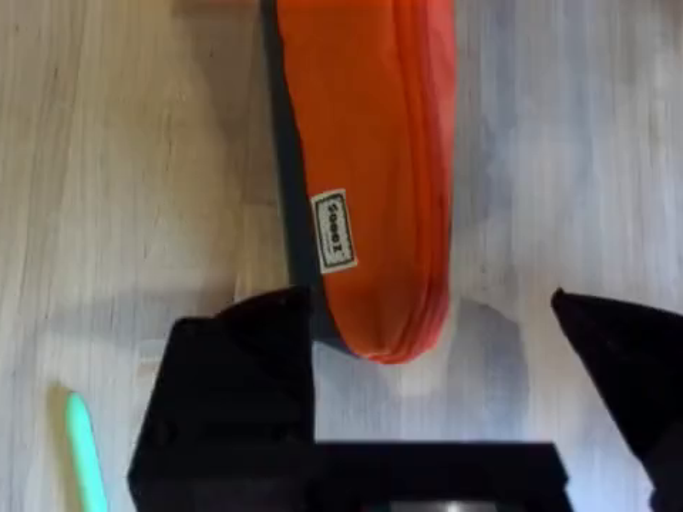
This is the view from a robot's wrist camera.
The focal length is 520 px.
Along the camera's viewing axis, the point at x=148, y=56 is 29 centimeters out.
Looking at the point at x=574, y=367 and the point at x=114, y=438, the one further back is the point at x=574, y=367.
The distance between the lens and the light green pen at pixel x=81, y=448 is 24 centimeters.
